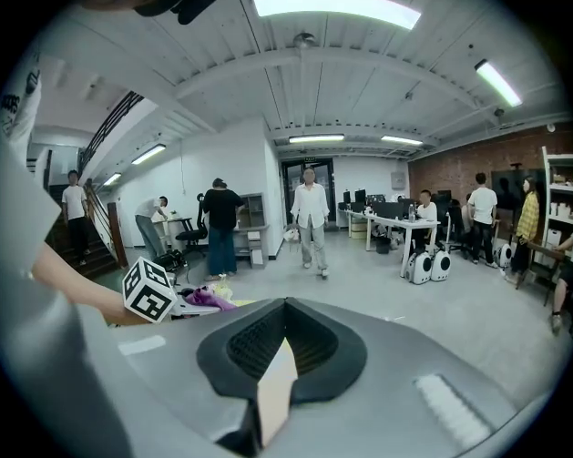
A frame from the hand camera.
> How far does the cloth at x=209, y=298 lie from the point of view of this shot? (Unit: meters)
0.26 m
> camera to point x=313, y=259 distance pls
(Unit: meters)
2.53 m
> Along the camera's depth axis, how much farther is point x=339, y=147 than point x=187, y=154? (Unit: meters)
1.40 m
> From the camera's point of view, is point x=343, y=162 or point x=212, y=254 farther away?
point x=343, y=162
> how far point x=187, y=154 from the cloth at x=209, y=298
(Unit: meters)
3.40 m
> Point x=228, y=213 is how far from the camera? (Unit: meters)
1.87 m
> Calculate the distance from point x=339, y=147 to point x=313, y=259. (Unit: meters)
3.56 m
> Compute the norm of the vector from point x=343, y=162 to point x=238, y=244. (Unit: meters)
4.18 m
